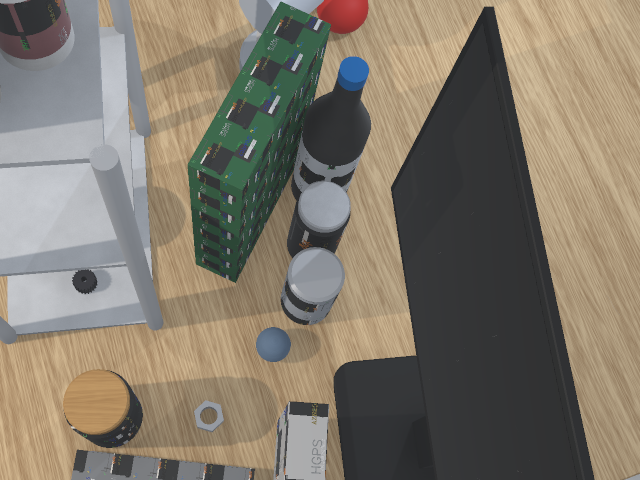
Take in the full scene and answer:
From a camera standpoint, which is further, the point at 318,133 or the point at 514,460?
the point at 318,133

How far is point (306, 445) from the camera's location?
2.656 feet

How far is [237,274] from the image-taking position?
3.316 ft

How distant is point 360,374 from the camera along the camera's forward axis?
3.299 ft

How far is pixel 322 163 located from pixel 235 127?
195 mm

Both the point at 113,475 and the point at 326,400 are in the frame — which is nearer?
the point at 113,475

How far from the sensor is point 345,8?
1.12 metres

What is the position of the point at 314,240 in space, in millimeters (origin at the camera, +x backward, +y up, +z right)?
(-951, -1, -6)

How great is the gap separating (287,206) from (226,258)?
154 millimetres

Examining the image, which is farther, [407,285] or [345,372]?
[345,372]

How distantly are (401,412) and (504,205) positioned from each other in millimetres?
447

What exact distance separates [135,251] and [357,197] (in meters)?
0.44

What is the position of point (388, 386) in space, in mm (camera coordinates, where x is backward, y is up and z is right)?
(-1005, -182, 85)

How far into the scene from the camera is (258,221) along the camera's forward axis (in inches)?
38.31

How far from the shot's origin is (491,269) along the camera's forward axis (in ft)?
2.16

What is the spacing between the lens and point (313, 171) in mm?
970

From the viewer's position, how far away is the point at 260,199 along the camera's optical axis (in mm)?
898

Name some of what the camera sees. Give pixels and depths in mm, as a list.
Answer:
- ball (273, 344): 972 mm
